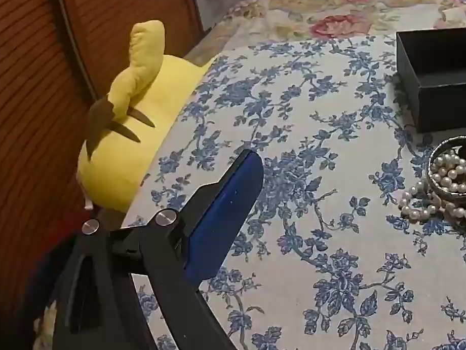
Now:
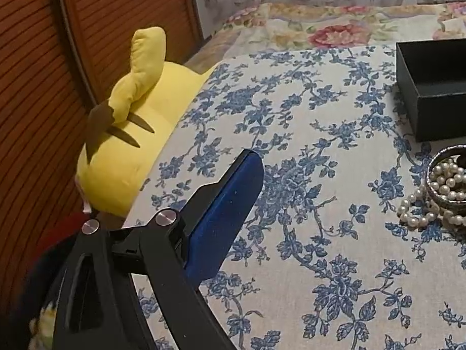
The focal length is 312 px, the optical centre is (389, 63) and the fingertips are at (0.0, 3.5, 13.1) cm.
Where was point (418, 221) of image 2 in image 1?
[419, 214]
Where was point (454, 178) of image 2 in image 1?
[455, 170]
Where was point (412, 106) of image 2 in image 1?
[413, 96]
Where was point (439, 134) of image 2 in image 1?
[440, 125]
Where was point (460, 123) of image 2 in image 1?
[462, 113]
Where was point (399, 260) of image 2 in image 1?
[401, 254]
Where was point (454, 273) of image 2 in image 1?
[456, 267]
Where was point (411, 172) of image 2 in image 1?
[413, 164]
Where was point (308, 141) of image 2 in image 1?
[308, 132]
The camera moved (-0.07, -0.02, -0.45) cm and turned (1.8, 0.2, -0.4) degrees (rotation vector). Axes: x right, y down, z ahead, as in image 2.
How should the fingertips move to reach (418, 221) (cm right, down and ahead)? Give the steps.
Match in image 1: (419, 214)
Lens distortion: too large to triangulate
Depth ≈ 22.4 cm
Right of the camera ≈ 2.3 cm
Down from the camera ≈ 12.5 cm
Offset = (right, down, depth) − fingertips = (2.3, 12.5, 22.4) − (0.0, 3.5, 13.1) = (2.3, 9.0, 9.3) cm
Would the fingertips close on that exact spot? no
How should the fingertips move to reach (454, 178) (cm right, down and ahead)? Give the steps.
Match in image 1: (455, 170)
Lens distortion: small
Corrected for the turn = (455, 170) rotated by (-1.8, -0.2, 0.4) degrees = (454, 181)
Disparity in y = 181 − 178 = 3 px, too small to triangulate
Depth ≈ 24.6 cm
Right of the camera ≈ 5.5 cm
Down from the camera ≈ 9.7 cm
Offset = (right, down, depth) − fingertips = (5.5, 9.7, 24.6) − (0.0, 3.5, 13.1) = (5.5, 6.2, 11.5) cm
Would the fingertips close on that exact spot? no
